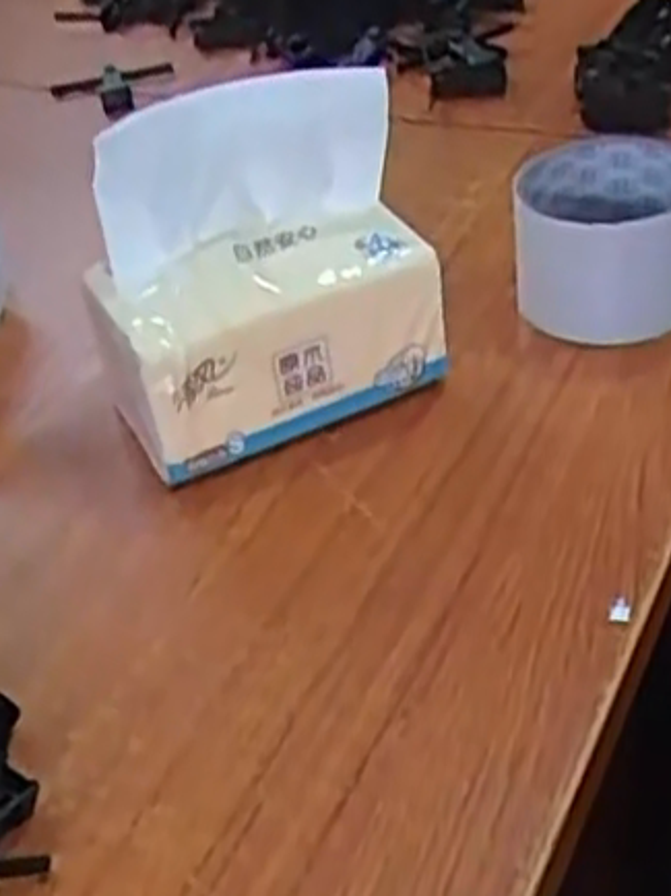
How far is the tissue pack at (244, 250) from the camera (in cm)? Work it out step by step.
Opposite edges: (202, 89), (299, 437)
True size ≈ 15.4 cm
Size in the image = √((299 - 202)² + (437 - 89)²) = 361 px
Focal length ≈ 1250 px
Depth = focal length × true size / size in the image = 1250 × 15.4 / 361 = 53.3 cm
